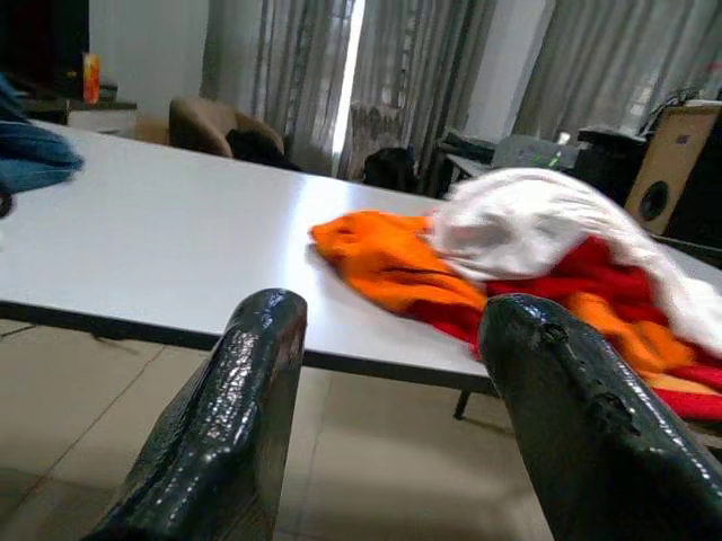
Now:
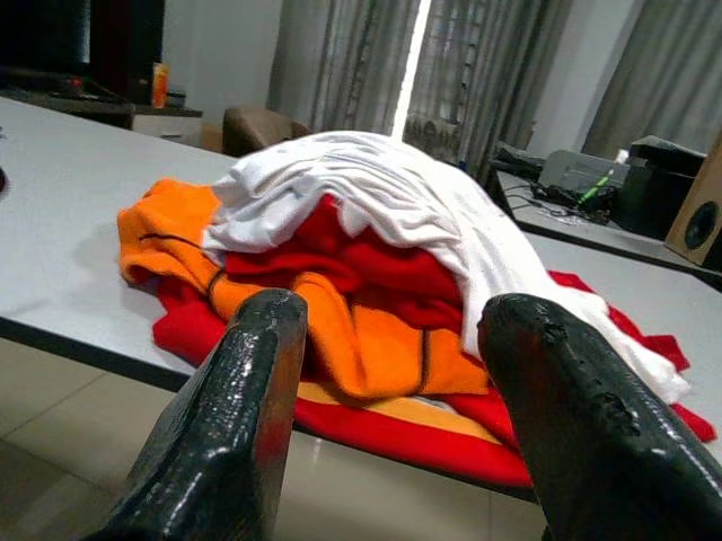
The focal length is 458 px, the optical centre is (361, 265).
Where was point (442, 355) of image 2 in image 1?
[659, 341]
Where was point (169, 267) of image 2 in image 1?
[454, 299]
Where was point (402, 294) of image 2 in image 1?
[625, 300]
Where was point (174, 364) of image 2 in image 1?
hidden
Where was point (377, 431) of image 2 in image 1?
[670, 400]
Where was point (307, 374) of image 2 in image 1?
hidden
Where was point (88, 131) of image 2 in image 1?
[137, 151]
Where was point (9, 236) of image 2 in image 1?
[261, 281]
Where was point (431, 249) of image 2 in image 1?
[642, 265]
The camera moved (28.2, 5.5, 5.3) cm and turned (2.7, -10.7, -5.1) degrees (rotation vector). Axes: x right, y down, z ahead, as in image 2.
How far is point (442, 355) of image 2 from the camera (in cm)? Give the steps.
Match in image 1: (659, 341)
Lens distortion: small
Without the rotation = (659, 341) rotated by (-2.7, 10.7, 5.1) degrees = (793, 413)
Parallax in x = 793 - 442 = 351 px
Pixels from centre = 793 - 361 = 432 px
Depth = (focal length * move right - pixels from centre * move ahead) / parallax = (458 * 28.2 - 432 * 5.3) / 351 = (12915.6 - 2289.6) / 351 = 10626 / 351 = 30.3 cm
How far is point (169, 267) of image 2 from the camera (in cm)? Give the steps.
Match in image 1: (454, 299)
Lens distortion: small
Without the rotation = (454, 299) rotated by (-2.7, 10.7, 5.1) degrees = (544, 336)
Parallax in x = 544 - 169 = 375 px
Pixels from centre = 544 - 361 = 183 px
Depth = (focal length * move right - pixels from centre * move ahead) / parallax = (458 * 28.2 - 183 * 5.3) / 375 = (12915.6 - 969.9) / 375 = 11945.7 / 375 = 31.9 cm
